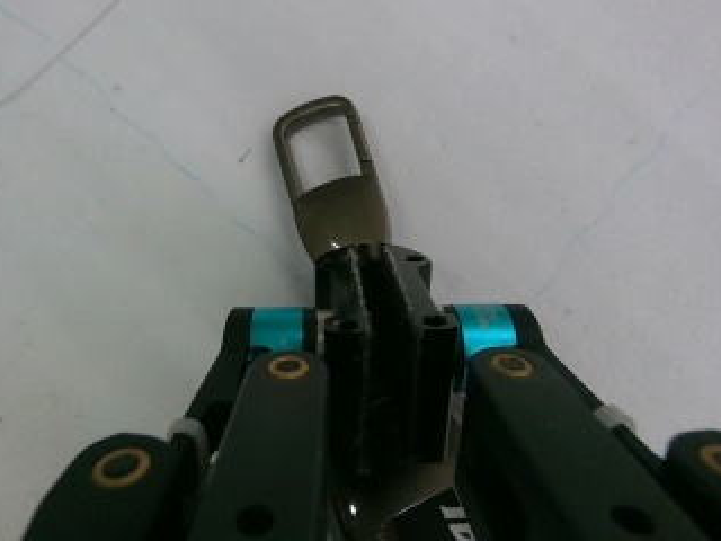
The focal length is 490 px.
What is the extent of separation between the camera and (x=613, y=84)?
0.414 ft

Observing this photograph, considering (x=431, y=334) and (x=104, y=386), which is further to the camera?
(x=104, y=386)

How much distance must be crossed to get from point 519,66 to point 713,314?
0.07 metres

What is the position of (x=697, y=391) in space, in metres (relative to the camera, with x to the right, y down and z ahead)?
(0.077, 0.028, 0.120)

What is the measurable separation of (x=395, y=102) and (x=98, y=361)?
96mm

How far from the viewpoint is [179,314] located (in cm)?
11.3

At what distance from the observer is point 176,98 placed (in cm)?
11.9

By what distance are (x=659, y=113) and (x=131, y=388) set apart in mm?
144

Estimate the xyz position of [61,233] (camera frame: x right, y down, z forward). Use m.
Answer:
(-0.073, -0.009, 0.114)

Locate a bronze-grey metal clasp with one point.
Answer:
[325,170]

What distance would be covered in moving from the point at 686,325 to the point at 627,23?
7.6 cm

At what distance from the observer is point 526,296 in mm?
119

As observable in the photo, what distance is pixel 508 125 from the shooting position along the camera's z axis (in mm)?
124

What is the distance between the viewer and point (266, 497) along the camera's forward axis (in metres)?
0.05

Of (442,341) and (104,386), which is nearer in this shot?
(442,341)

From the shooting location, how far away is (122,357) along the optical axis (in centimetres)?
11.1

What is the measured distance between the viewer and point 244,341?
8.5 cm
